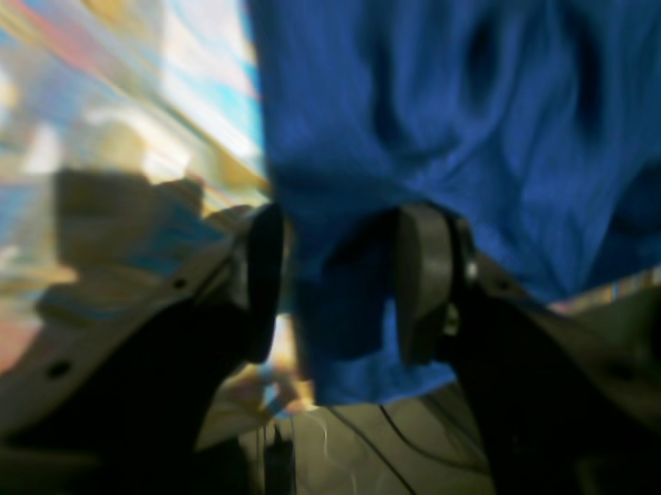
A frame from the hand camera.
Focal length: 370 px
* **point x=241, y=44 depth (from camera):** 5.1 inches
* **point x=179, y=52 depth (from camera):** 5.0 inches
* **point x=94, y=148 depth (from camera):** 4.9 inches
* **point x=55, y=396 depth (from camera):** 2.2 inches
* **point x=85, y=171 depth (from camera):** 5.0 inches
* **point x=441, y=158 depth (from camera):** 5.7 inches
